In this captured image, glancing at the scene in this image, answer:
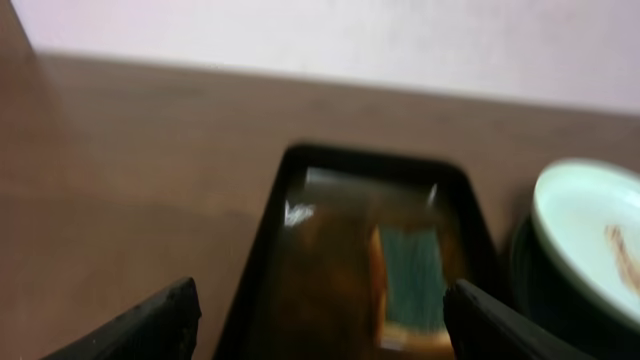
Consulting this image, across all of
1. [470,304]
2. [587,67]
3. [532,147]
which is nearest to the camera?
[470,304]

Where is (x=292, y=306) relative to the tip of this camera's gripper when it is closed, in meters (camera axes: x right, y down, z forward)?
(-0.022, 0.059, 0.144)

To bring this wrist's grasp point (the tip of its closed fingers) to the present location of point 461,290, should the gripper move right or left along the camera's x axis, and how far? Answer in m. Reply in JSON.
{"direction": "right", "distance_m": 0.039}

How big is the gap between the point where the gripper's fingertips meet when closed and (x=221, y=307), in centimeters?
17.0

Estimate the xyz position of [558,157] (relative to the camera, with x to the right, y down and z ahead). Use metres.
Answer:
(0.323, -0.032, 0.441)

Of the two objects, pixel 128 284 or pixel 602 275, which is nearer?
pixel 128 284

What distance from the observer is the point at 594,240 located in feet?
0.973

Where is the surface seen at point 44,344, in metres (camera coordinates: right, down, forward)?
(-0.180, 0.106, 0.208)

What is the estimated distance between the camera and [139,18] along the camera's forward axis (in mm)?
536

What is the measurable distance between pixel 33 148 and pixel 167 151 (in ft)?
0.479

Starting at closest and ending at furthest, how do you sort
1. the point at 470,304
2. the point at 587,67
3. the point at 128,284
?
the point at 470,304 < the point at 128,284 < the point at 587,67

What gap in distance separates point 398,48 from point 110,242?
1.599ft

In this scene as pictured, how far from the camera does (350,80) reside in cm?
57.8

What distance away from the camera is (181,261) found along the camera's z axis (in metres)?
0.265

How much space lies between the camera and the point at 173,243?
0.277m

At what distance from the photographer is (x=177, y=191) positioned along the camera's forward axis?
12.87 inches

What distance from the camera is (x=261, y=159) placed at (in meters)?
0.381

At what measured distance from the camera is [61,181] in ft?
1.066

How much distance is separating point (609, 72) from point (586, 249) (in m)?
0.433

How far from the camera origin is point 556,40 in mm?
516

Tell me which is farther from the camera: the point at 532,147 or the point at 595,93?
the point at 595,93

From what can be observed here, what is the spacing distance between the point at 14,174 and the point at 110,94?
19.1 centimetres

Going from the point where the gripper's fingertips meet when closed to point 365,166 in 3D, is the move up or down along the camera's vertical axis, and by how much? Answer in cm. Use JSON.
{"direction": "up", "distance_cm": 4.9}

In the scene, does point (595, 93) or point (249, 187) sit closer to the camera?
point (249, 187)

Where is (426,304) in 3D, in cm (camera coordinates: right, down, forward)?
(7.0, 8.4, 22.0)

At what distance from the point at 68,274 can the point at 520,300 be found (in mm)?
347

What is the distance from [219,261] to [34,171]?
23.7 cm
